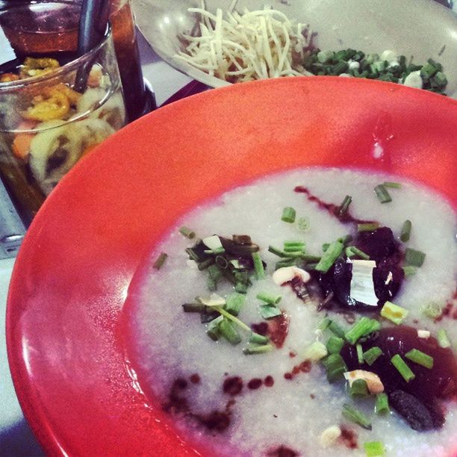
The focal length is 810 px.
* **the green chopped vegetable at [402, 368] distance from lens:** 0.277 m.
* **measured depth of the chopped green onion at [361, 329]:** 0.287 m.
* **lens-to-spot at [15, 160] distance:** 0.347 m.
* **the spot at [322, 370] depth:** 0.284 m.
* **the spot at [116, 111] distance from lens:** 0.370 m.
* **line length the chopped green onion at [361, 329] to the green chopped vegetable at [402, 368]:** 0.020 m.
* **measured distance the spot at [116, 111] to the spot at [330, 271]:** 0.130 m.
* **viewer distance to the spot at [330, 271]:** 0.308 m.
